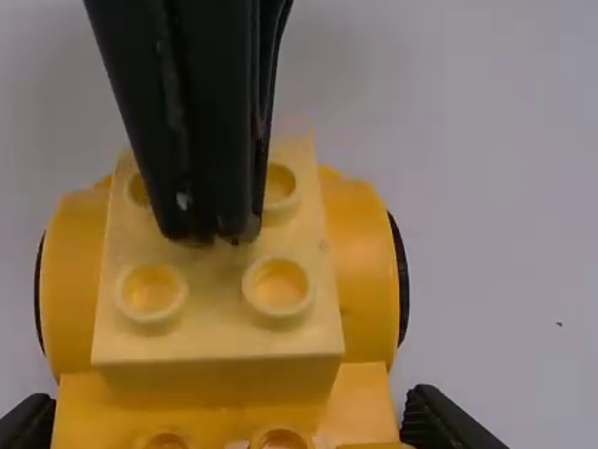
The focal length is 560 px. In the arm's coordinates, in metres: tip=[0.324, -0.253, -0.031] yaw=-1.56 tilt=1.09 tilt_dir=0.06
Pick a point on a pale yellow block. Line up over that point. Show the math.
Pale yellow block: at (216, 319)
Spot straight below the gripper: (231, 424)
Error right in the image ~ 0.001 m
Error up in the image ~ 0.002 m
Image right, in the arm's axes = (cos(yaw), sin(yaw)) = (cos(-1.56), sin(-1.56)) = (0.011, -1.000)
Image up, in the arm's axes = (-sin(yaw), cos(yaw)) = (1.000, 0.011)
Move = error right * image right + error up * image up = 0.001 * (0.011, -1.000) + 0.002 * (1.000, 0.011) = (0.002, -0.001) m
New position = tip + move = (0.324, -0.253) + (0.002, -0.001) = (0.326, -0.254) m
Distance to move = sqrt(0.002**2 + (-0.001)**2) = 0.002 m
Lined up before the move (within 0.02 m)? 0.002 < 0.02, so yes
